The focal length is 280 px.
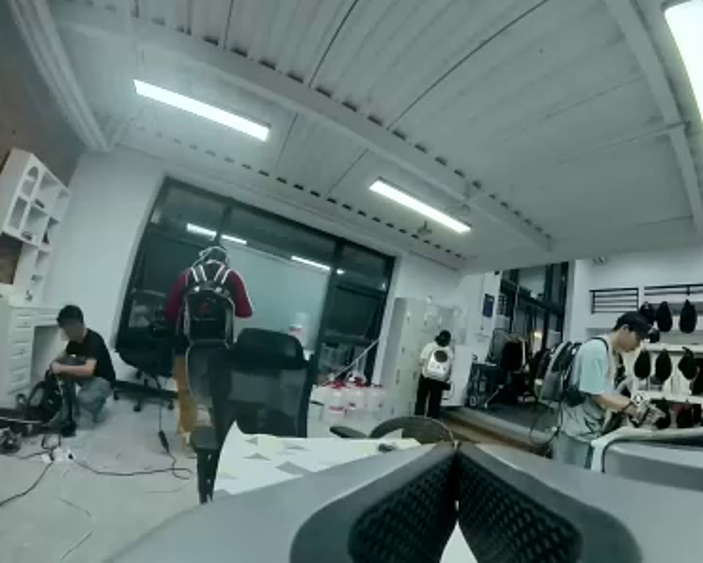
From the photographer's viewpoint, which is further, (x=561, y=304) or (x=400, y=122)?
(x=561, y=304)

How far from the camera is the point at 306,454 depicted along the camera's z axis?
832mm

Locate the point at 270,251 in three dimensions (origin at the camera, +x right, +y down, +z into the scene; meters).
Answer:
(-1.126, -0.416, 4.127)

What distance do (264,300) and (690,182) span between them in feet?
15.437

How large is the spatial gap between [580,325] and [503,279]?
1613mm

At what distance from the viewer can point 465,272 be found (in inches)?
179.41

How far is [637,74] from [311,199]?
12.302 ft

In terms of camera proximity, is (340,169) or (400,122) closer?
(400,122)

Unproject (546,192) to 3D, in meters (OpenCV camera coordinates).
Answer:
(1.852, -0.940, 2.321)

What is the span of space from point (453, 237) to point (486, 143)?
2095mm

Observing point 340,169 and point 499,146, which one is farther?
point 340,169

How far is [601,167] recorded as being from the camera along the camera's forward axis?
1693mm

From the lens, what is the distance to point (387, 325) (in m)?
4.322

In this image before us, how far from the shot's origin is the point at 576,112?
4.586 feet

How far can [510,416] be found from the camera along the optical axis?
342.1 cm

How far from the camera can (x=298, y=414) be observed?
4.531ft

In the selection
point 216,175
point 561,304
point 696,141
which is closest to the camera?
point 696,141

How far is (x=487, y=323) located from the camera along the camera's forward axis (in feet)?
14.961

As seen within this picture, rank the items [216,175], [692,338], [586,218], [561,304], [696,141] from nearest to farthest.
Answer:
1. [696,141]
2. [692,338]
3. [586,218]
4. [216,175]
5. [561,304]

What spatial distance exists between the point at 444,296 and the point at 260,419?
3920 mm

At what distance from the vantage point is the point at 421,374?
370.0 centimetres

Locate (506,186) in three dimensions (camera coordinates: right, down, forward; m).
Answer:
(1.487, -0.992, 2.505)

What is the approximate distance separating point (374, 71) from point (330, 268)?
2891mm
